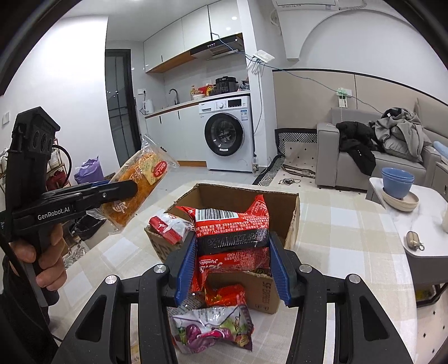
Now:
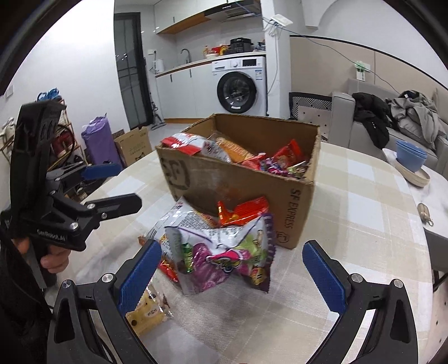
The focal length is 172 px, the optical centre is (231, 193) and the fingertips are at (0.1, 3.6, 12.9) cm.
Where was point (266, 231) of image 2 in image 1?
[243, 314]
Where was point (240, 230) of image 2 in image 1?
[223, 311]
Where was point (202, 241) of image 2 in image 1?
[192, 323]
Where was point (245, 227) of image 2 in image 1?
[226, 311]
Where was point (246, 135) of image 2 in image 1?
[230, 205]
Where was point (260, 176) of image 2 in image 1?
[235, 272]
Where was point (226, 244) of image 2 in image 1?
[212, 323]
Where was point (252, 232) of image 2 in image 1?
[231, 317]
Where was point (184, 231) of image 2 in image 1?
[177, 319]
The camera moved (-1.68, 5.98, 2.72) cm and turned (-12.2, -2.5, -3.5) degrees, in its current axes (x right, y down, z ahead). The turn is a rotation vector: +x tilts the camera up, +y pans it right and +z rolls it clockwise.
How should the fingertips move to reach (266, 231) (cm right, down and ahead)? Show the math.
Same point in image 1: (243, 314)
Lens distortion: too large to triangulate
Estimated depth: about 13.6 cm
Right of the camera: about 2.9 cm
Down from the camera: about 3.1 cm
From the fingertips = (right, down, depth) - fingertips = (2.9, 3.1, 13.6) - (0.1, 3.6, 12.9) = (2.8, -0.5, 0.7) cm
Would the fingertips close on that exact spot? maybe
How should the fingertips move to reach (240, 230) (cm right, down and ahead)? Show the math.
Same point in image 1: (223, 311)
Lens distortion: too large to triangulate
Estimated depth: about 14.9 cm
Right of the camera = (x - centre x) * depth / focal length = (240 - 231) * 14.9 / 172 = 0.8 cm
Down from the camera = (y - centre y) * depth / focal length = (230 - 193) * 14.9 / 172 = 3.2 cm
From the fingertips = (right, down, depth) - fingertips = (0.8, 3.2, 14.9) - (0.1, 3.6, 12.9) = (0.7, -0.4, 2.0) cm
Would the fingertips close on that exact spot? no
